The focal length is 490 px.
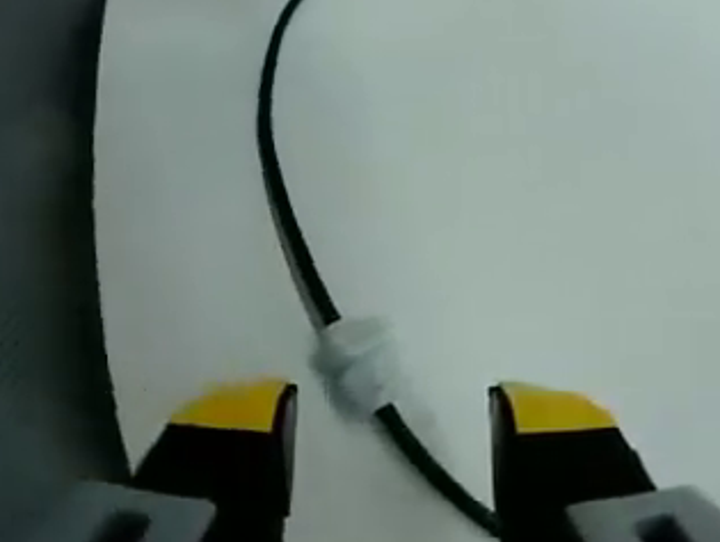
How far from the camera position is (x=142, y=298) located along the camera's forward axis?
7.24 inches

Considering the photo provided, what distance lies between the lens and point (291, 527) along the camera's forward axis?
5.88 inches

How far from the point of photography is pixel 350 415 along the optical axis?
0.166m

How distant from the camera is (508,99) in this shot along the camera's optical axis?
0.227m

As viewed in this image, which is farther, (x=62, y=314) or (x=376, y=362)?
(x=62, y=314)

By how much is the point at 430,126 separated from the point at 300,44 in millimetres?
93

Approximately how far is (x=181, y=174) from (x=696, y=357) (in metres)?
0.242

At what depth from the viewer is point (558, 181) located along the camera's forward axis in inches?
8.10

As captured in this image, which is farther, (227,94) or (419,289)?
(227,94)

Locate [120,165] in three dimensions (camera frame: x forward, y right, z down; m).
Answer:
(0.212, -0.118, -0.046)

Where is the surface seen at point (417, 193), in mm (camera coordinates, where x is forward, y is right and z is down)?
(204, 24, -33)

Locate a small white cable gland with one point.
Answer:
(353, 360)

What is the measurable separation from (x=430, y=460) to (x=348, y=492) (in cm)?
3.0

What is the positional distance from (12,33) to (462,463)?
0.315 m

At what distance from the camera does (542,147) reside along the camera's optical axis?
21.4 centimetres

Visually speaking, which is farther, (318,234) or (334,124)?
(334,124)

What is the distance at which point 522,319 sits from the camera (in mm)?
179

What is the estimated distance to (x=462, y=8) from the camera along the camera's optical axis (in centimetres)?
26.0
